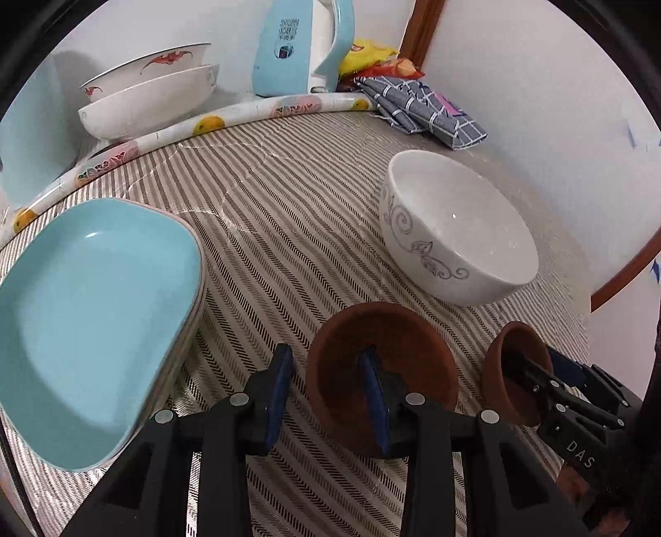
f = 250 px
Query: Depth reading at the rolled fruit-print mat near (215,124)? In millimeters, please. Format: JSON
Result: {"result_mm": 222}
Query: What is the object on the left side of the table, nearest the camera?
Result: It is a light blue tray-like dish with rounded corners.
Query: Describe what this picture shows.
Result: Black gripper jaws reach over a table with a striped cover that holds bowls, a blue dish, a folded checked cloth and other household items, while another gripper holds a small brown cup on the right.
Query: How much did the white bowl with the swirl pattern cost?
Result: Can't tell from the photo.
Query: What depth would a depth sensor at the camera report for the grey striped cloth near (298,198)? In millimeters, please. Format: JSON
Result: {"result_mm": 189}
